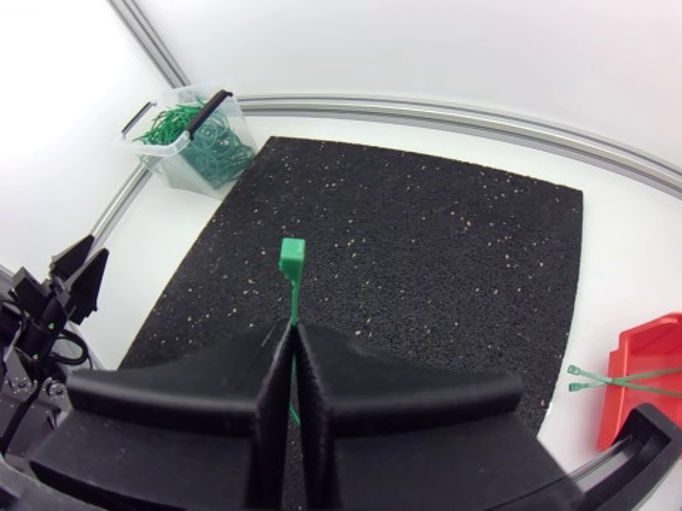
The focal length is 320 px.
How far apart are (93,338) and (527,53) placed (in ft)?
3.15

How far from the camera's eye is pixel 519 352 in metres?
0.32

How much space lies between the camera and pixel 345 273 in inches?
17.13

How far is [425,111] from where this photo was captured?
522 mm

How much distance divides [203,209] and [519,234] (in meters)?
0.56

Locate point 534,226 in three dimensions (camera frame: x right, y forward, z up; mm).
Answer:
(270, 388, 36)

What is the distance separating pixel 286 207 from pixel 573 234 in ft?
1.47

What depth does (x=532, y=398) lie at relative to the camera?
0.29 m

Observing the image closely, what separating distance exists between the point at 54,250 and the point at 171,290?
0.43 metres

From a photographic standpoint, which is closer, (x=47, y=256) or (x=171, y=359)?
(x=171, y=359)

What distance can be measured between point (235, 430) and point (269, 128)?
0.73 m

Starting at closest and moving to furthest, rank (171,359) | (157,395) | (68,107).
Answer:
(157,395) < (171,359) < (68,107)

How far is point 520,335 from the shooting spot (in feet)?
1.08

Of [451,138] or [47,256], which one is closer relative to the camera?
[451,138]

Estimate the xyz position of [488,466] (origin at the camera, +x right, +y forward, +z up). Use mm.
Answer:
(21, 33, -28)

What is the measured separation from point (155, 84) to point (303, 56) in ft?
1.51

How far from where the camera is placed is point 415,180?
48.0cm

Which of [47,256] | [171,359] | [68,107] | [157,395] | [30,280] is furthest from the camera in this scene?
[47,256]

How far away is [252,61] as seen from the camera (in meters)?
0.62

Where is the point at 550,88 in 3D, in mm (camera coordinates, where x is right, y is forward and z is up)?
(353, 392, 259)

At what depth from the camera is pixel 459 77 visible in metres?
0.47

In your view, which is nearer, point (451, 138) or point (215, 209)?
point (451, 138)

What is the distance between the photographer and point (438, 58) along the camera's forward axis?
0.46 metres
